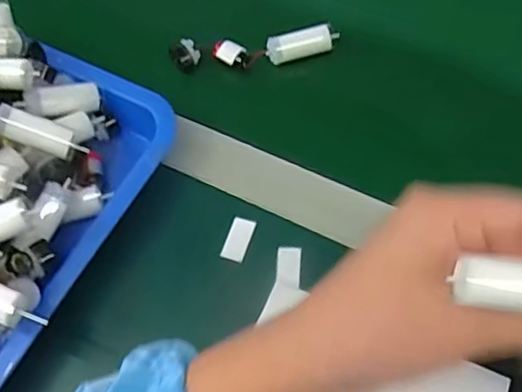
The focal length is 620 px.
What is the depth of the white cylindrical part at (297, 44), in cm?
48.8
